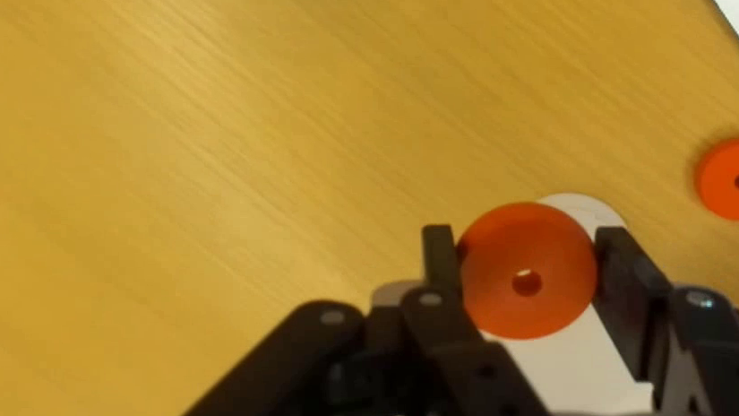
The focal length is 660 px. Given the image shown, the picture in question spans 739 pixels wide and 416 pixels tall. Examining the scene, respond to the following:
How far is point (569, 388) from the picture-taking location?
1.140 feet

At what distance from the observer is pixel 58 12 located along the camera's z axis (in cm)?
34.9

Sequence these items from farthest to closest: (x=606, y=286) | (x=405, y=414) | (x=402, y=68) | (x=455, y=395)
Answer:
1. (x=402, y=68)
2. (x=606, y=286)
3. (x=405, y=414)
4. (x=455, y=395)

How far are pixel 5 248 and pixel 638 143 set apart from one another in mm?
379

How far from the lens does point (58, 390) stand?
46.6 centimetres

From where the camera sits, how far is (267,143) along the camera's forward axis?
34.4 cm

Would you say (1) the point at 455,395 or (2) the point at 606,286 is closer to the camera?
(1) the point at 455,395

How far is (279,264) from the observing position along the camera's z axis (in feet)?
1.22

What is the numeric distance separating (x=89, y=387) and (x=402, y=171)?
277mm

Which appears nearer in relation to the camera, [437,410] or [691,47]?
[437,410]

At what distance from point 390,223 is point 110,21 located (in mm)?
177

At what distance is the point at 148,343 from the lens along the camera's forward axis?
42.6 cm

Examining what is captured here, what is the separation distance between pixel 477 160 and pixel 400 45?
0.07 m

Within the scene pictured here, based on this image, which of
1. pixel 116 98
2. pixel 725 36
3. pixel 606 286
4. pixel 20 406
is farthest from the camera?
pixel 20 406

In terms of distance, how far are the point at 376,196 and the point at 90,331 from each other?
22.3 cm

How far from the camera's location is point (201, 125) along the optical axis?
351 mm

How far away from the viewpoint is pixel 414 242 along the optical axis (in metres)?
0.34

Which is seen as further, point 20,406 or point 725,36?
point 20,406

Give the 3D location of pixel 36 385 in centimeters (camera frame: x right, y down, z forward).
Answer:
(-22.7, 12.1, 47.1)

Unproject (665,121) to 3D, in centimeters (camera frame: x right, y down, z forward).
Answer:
(13.1, -3.8, 28.2)

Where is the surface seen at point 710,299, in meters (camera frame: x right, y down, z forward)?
(0.066, 0.017, 0.124)

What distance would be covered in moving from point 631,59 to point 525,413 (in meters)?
0.23

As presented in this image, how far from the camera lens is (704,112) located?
276 millimetres
